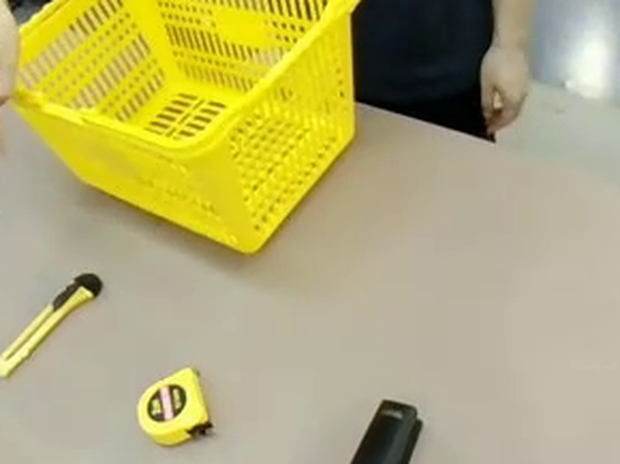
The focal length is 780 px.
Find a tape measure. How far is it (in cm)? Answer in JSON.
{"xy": [172, 411], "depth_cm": 66.1}
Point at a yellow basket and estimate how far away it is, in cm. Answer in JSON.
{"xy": [187, 75], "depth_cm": 94.8}
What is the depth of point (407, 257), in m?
0.703
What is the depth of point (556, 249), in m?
0.651
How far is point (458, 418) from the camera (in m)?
0.592
